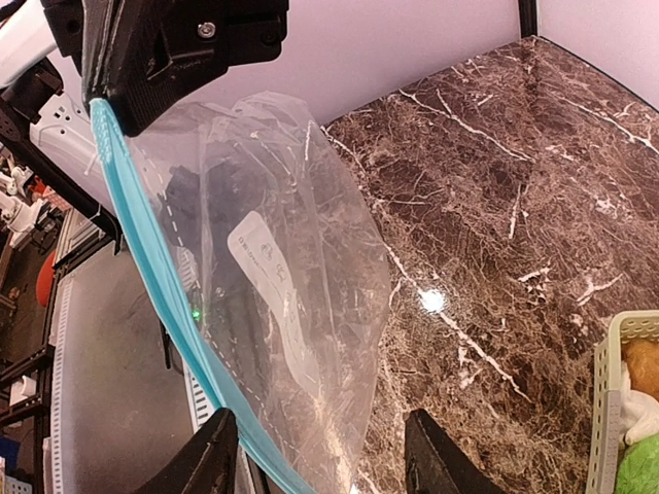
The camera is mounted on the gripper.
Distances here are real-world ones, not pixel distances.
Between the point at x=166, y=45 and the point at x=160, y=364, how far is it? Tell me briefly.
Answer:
Approximately 46.7 centimeters.
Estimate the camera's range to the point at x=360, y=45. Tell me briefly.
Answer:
Estimated at 55.2 centimeters.
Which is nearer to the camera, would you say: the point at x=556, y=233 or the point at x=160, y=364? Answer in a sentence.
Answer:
The closer one is the point at x=556, y=233.
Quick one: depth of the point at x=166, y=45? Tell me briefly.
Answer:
Depth: 10.1 centimeters.
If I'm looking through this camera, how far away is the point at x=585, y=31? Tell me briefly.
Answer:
Looks like 44.6 centimeters.
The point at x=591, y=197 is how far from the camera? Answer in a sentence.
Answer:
The depth is 35.0 centimeters.
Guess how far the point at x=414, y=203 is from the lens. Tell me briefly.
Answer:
Maybe 44.9 centimeters.
